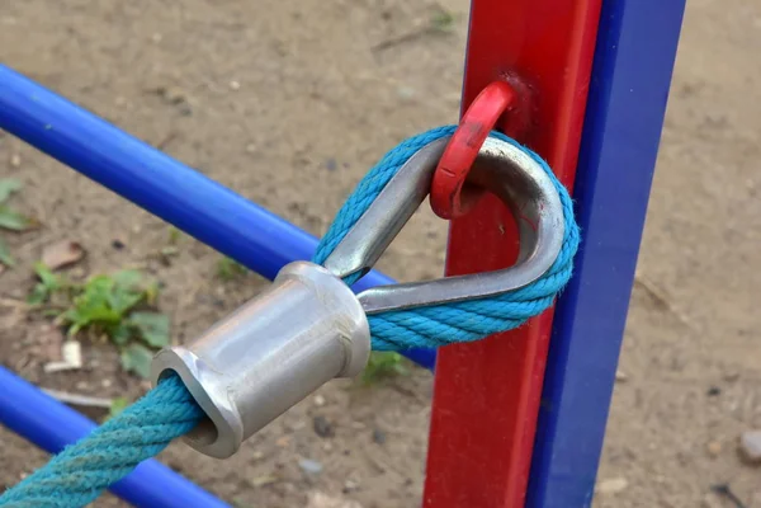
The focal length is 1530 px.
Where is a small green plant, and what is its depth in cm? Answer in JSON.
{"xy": [108, 311], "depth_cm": 89.6}
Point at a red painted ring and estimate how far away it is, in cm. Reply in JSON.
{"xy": [467, 151], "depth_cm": 39.0}
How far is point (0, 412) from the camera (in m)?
0.628
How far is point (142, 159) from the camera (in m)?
0.504
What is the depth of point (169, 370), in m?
0.343
